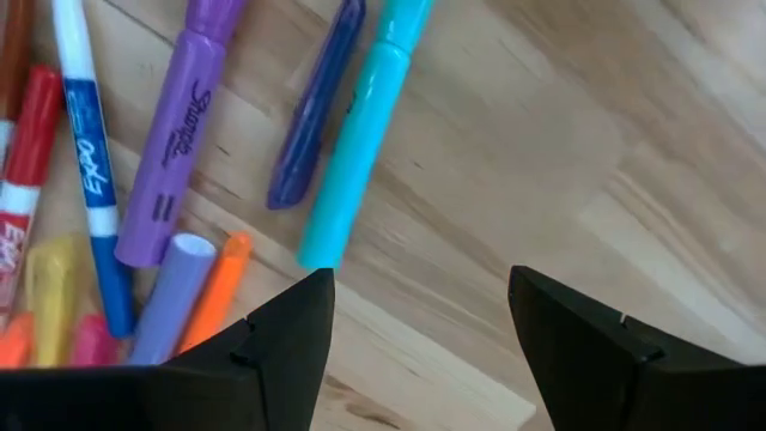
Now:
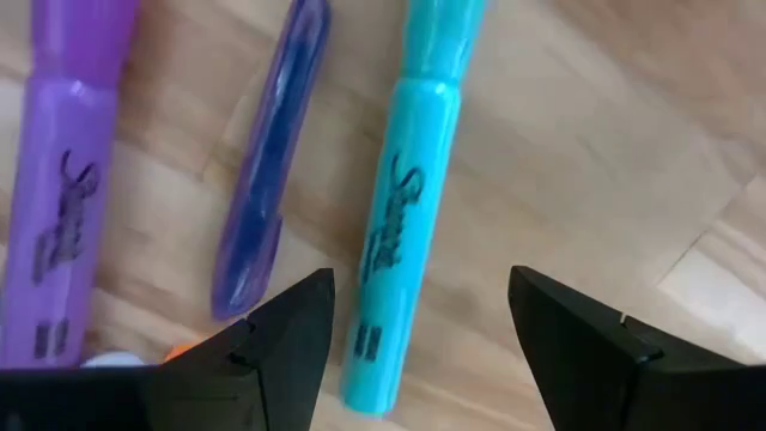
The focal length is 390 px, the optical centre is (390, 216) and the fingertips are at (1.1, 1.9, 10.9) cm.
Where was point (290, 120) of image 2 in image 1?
[333, 74]
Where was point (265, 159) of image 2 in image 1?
[315, 99]
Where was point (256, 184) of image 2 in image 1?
[308, 116]
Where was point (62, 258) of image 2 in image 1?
[180, 152]
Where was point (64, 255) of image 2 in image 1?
[181, 150]
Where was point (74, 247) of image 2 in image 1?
[188, 145]
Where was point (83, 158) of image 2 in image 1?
[204, 87]
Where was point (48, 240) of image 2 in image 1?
[175, 137]
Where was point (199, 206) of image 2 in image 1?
[265, 131]
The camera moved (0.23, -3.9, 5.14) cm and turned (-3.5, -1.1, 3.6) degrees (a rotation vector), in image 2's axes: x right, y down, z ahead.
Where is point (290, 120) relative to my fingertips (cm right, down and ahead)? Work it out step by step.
Same point in image 1: (333, 74)
Lens distortion: small
Without the rotation = (333, 74) rotated by (3.5, 1.1, -3.6) degrees = (330, 51)
Parallax in y = 51 - 120 = -69 px
Pixels from centre = 51 - 216 = -165 px
Depth = (focal length * move down - pixels from centre * move ahead) / parallax = (390 * (-3.9) - (-165) * 5.14) / (-69) = (-1521 - (-848.1)) / (-69) = -672.9 / (-69) = 9.8 cm
Right of the camera = (x - centre x) * depth / focal length = (290 - 390) * 9.8 / 390 = -2.5 cm
Down from the camera = (y - centre y) * depth / focal length = (120 - 216) * 9.8 / 390 = -2.4 cm
Offset = (right, down, depth) - fingertips = (-2.5, -2.4, 9.8) - (1.1, 1.9, 10.9) = (-3.6, -4.3, -1.1) cm
Would closing now pinch that exact spot? no
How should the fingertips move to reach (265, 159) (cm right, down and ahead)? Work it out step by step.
Same point in image 1: (315, 99)
Lens distortion: small
Without the rotation = (315, 99) rotated by (3.5, 1.1, -3.6) degrees = (313, 78)
Parallax in y = 78 - 159 = -81 px
Pixels from centre = 78 - 216 = -138 px
Depth = (focal length * move down - pixels from centre * move ahead) / parallax = (390 * (-3.9) - (-138) * 5.14) / (-81) = (-1521 - (-709.32)) / (-81) = -811.68 / (-81) = 10.0 cm
Right of the camera = (x - centre x) * depth / focal length = (265 - 390) * 10.0 / 390 = -3.2 cm
Down from the camera = (y - centre y) * depth / focal length = (159 - 216) * 10.0 / 390 = -1.5 cm
Offset = (right, down, depth) - fingertips = (-3.2, -1.5, 10.0) - (1.1, 1.9, 10.9) = (-4.3, -3.4, -0.9) cm
Would closing now pinch that exact spot? no
